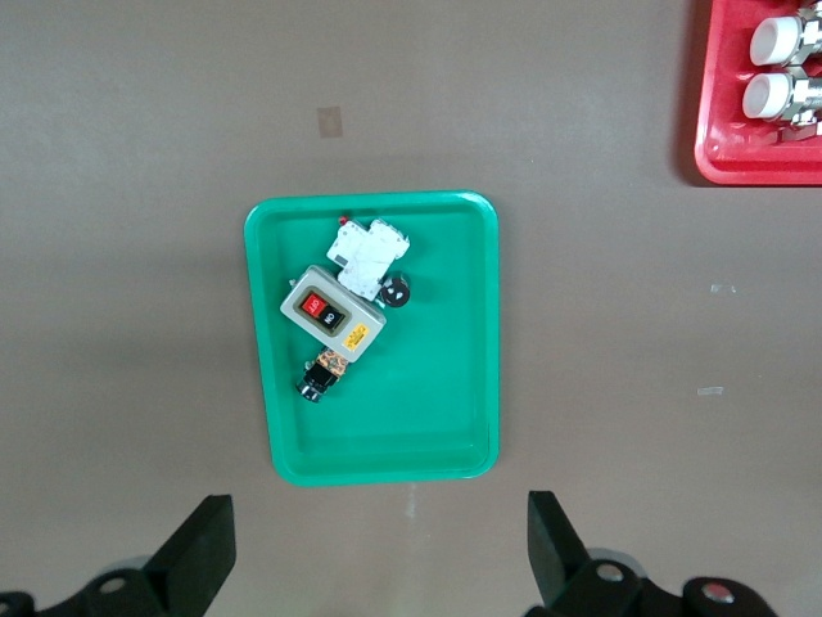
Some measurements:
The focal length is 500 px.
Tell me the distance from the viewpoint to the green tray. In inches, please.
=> Approximately 23.6 inches.
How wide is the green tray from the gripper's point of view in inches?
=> Probably around 10.3 inches.
